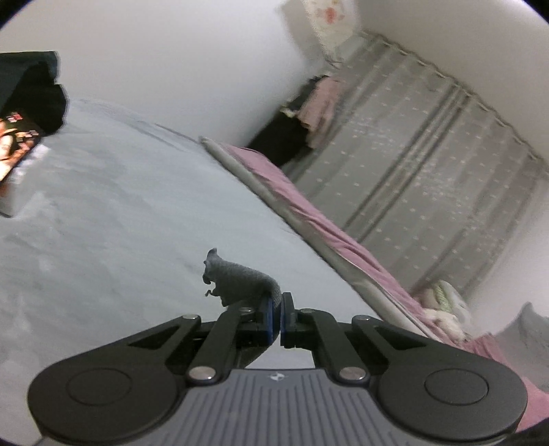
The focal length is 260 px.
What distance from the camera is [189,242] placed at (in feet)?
1.37

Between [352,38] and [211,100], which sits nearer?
[211,100]

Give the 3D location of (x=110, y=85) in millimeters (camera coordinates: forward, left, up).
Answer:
(1105, 1016, 927)

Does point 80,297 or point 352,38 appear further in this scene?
point 352,38

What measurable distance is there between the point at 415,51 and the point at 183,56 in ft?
8.17

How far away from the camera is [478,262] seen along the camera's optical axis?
195.2cm

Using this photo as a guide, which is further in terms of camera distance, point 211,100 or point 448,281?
point 448,281

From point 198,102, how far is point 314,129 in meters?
1.14

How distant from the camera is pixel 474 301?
6.121ft

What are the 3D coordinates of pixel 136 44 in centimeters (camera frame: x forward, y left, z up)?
(102.8, 84.4, 115.8)

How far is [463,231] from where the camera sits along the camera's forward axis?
198.2 cm

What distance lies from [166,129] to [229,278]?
1.11 m

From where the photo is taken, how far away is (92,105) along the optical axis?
0.60m

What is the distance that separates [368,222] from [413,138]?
0.98 m

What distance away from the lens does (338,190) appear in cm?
238.0

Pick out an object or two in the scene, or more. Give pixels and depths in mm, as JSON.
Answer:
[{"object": "white wall", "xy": [171, 51], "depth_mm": 1236}]

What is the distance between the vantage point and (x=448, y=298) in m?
1.69

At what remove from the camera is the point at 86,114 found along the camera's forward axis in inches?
19.94
